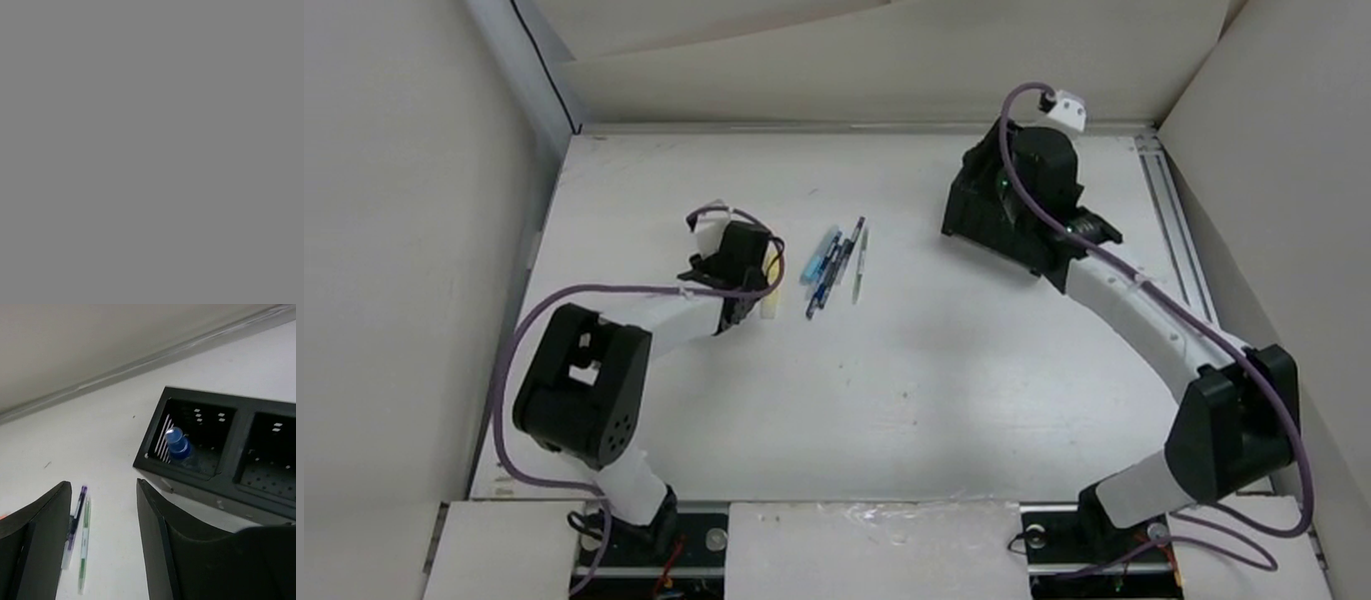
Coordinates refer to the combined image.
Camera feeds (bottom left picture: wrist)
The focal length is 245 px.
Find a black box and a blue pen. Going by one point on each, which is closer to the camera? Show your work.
Black box: at (191, 480), depth ≈ 24.1 cm
Blue pen: at (76, 524), depth ≈ 42.2 cm
Comparison: 24.1 < 42.2
Answer: black box
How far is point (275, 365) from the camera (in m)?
0.373
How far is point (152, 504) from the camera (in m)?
0.101
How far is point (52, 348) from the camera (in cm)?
45.9
